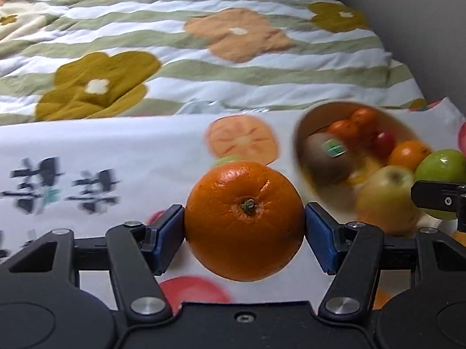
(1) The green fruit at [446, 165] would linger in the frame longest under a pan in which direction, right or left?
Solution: right
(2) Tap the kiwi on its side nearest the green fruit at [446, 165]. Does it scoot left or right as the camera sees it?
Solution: left
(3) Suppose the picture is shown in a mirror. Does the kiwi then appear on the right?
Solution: no
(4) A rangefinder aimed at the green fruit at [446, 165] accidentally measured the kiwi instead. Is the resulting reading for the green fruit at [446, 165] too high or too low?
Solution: too high
